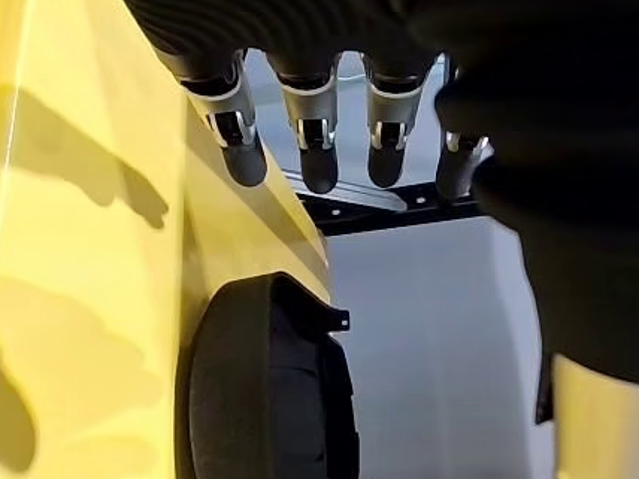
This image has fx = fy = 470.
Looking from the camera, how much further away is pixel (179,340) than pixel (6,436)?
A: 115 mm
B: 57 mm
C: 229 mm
A
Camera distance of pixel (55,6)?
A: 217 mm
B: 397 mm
A
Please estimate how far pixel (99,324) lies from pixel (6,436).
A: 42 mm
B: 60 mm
B
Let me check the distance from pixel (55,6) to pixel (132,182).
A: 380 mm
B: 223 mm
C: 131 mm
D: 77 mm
D
